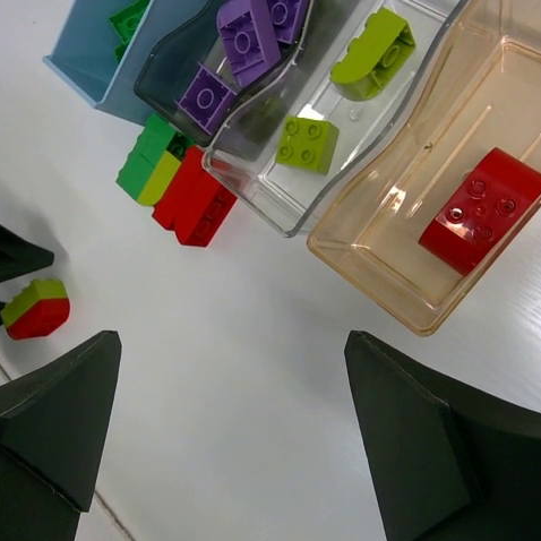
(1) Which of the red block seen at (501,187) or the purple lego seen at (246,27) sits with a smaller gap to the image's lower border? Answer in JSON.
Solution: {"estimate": "the red block"}
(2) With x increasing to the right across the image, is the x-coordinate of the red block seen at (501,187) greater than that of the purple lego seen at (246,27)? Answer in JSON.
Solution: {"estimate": "yes"}
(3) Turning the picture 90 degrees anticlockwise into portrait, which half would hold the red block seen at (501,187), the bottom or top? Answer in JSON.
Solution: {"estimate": "top"}
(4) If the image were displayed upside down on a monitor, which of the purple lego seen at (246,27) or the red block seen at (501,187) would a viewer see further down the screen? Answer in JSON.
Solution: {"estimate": "the purple lego"}
